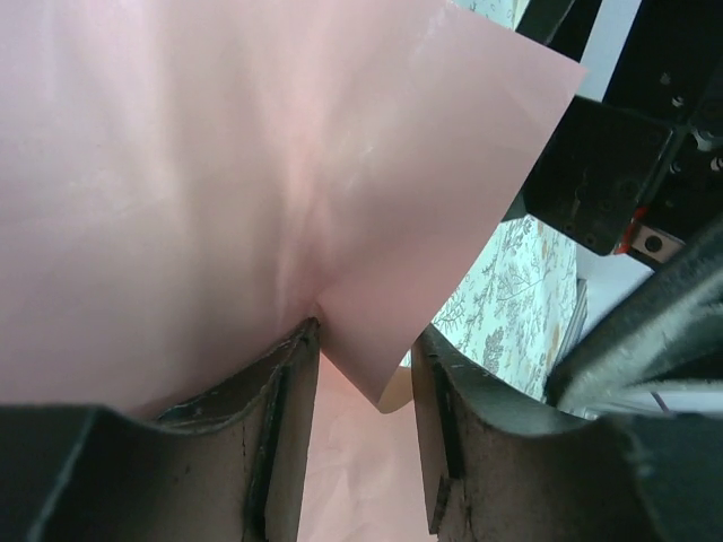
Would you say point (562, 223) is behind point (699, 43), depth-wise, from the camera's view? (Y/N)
Y
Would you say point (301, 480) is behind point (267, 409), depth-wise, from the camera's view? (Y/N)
Y
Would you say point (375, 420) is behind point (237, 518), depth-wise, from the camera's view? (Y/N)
Y
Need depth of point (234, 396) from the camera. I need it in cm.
8.3
